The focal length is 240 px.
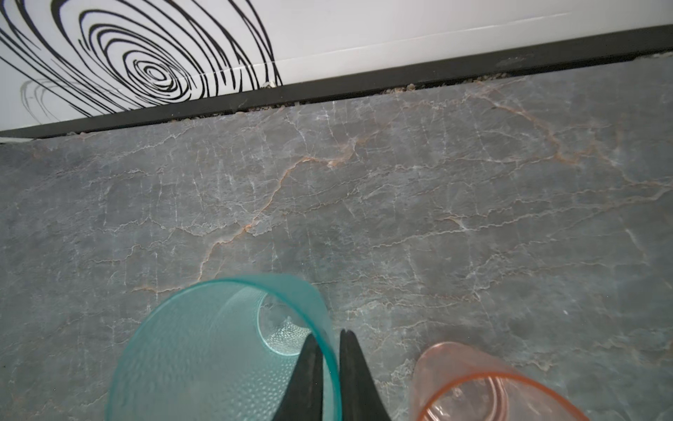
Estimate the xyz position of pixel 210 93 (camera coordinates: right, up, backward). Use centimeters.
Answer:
(-14.7, 13.3, -29.2)

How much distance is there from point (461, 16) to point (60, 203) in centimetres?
47.2

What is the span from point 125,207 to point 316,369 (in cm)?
29.8

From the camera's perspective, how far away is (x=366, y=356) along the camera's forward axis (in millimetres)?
177

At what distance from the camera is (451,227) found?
18.1 cm

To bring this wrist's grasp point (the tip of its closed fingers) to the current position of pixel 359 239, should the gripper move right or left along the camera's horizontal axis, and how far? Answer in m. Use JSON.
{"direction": "right", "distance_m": 0.026}

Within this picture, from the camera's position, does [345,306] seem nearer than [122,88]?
Yes

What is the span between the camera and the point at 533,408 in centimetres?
14.9

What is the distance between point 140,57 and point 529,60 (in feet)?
1.255

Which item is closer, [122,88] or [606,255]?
[606,255]

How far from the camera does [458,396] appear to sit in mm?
158

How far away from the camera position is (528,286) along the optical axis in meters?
0.162

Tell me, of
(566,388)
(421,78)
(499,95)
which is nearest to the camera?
(566,388)

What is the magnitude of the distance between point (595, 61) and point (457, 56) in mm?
101

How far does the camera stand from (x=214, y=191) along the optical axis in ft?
0.786

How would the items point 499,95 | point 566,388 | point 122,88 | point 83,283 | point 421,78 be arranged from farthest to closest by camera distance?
point 122,88, point 83,283, point 421,78, point 499,95, point 566,388

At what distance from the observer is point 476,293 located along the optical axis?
16.8 cm

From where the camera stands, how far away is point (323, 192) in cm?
21.2

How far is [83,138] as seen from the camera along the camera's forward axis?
30.4 centimetres

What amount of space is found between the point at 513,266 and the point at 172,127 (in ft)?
1.151

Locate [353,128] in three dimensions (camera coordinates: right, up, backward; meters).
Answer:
(0.022, 0.068, -0.217)

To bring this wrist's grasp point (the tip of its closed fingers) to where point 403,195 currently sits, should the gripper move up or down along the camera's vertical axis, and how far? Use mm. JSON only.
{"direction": "up", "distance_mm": 61}

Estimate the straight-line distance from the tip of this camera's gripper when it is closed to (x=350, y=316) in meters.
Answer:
0.097

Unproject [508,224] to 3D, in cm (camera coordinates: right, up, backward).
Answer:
(13.1, -1.1, -17.2)

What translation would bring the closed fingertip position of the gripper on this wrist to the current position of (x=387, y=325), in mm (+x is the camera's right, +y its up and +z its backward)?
(45, -32, -83)

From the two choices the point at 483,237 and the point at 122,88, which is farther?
the point at 122,88

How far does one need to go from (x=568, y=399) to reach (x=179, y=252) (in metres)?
0.317
